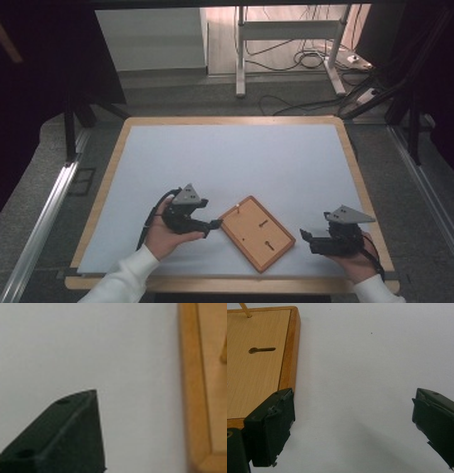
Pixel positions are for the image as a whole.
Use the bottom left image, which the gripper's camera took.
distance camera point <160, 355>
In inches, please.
8 inches
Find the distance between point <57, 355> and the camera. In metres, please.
0.21 metres
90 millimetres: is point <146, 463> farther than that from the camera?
yes
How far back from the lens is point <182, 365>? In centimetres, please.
18 centimetres
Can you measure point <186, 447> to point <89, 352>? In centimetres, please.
8 centimetres
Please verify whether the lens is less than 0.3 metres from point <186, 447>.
yes
